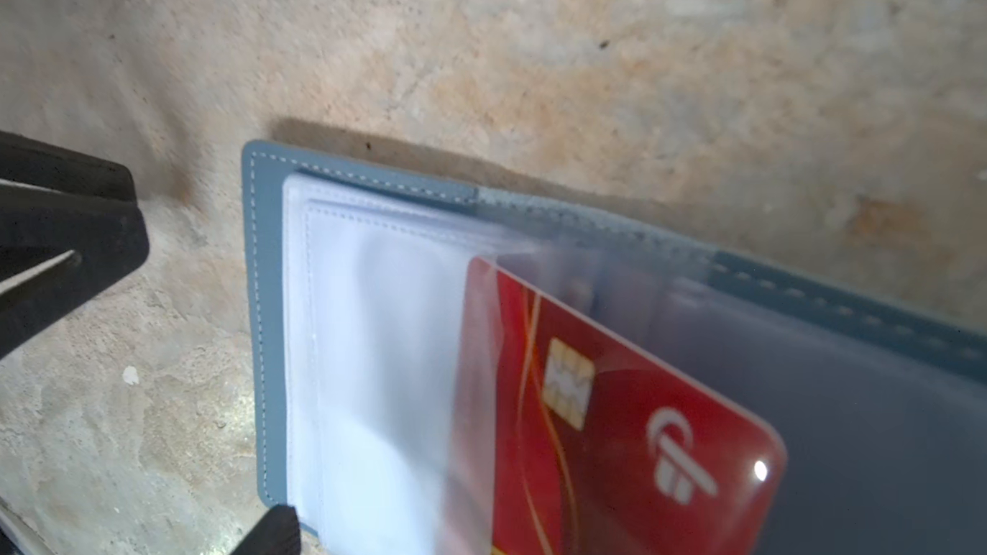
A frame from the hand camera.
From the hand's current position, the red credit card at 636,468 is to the right.
